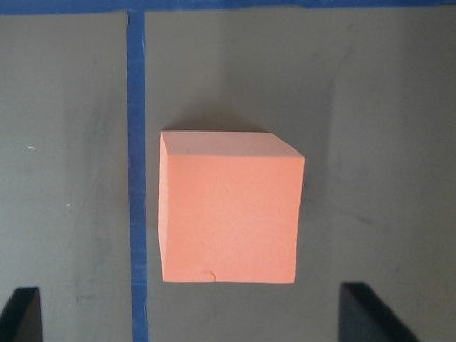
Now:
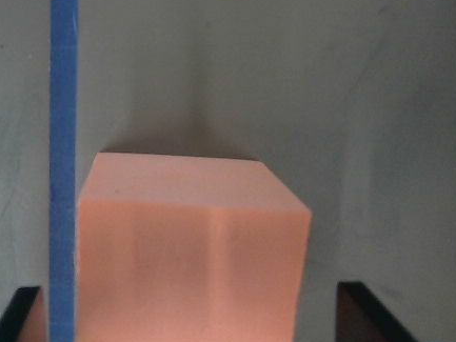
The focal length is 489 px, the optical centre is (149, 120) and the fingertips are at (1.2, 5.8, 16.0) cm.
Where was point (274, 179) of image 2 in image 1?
[281, 142]
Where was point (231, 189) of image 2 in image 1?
[254, 149]
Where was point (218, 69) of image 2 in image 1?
[240, 72]
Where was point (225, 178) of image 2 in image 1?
[250, 143]
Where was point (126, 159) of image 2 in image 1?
[182, 134]
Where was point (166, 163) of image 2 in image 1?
[209, 136]
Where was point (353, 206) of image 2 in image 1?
[335, 161]
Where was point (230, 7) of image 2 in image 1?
[247, 30]
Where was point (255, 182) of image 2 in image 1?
[269, 144]
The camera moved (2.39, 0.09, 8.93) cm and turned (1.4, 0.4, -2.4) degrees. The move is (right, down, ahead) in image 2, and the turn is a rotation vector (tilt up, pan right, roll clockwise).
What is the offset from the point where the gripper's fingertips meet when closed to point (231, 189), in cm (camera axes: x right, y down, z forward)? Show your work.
Same point in image 1: (254, 149)
Lens distortion: small
Without the rotation = (254, 149) rotated by (-1.4, -0.4, 2.4) degrees = (249, 165)
Parallax in y = 165 - 189 = -24 px
Pixels from centre = 165 - 120 = 45 px
Depth = (focal length * move down - pixels from centre * move ahead) / parallax = (489 * 0.09 - 45 * 8.93) / (-24) = (44.01 - 401.85) / (-24) = -357.84 / (-24) = 14.9 cm
Right of the camera = (x - centre x) * depth / focal length = (231 - 149) * 14.9 / 489 = 2.5 cm
Down from the camera = (y - centre y) * depth / focal length = (189 - 120) * 14.9 / 489 = 2.1 cm
From the fingertips = (right, down, depth) - fingertips = (2.5, 2.1, 14.9) - (1.2, 5.8, 16.0) = (1.3, -3.7, -1.1) cm
Between the fingers? no
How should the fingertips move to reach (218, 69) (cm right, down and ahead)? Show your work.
Same point in image 1: (240, 72)
Lens distortion: small
Without the rotation = (240, 72) rotated by (-1.4, -0.4, 2.4) degrees = (238, 88)
Parallax in x = 238 - 218 = 20 px
Pixels from centre = 238 - 149 = 89 px
Depth = (focal length * move right - pixels from centre * move ahead) / parallax = (489 * 2.39 - 89 * 8.93) / 20 = (1168.71 - 794.77) / 20 = 373.94 / 20 = 18.7 cm
Right of the camera = (x - centre x) * depth / focal length = (218 - 149) * 18.7 / 489 = 2.6 cm
Down from the camera = (y - centre y) * depth / focal length = (69 - 120) * 18.7 / 489 = -2.0 cm
From the fingertips = (right, down, depth) - fingertips = (2.6, -2.0, 18.7) - (1.2, 5.8, 16.0) = (1.4, -7.8, 2.7) cm
Between the fingers? no
